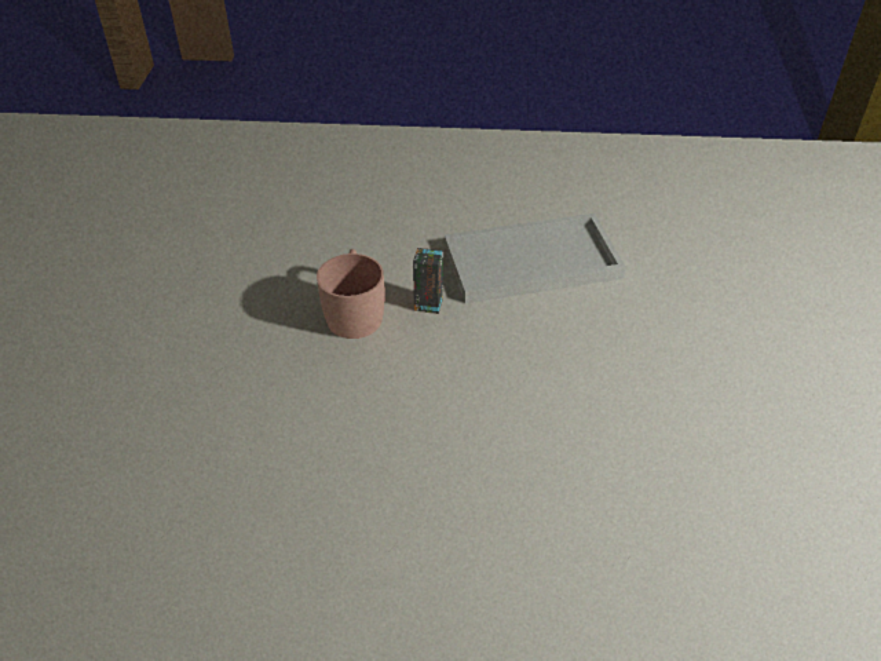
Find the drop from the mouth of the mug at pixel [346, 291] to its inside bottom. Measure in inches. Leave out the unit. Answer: 3.1
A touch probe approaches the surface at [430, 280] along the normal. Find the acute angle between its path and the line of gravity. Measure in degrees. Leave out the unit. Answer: 90
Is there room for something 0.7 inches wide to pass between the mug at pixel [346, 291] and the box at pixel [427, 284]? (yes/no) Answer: Yes.
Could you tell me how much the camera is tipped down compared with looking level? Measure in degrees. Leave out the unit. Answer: 45
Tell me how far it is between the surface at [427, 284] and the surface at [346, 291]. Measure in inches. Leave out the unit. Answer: 4.7
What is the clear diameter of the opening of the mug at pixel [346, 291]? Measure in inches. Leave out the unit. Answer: 3.2
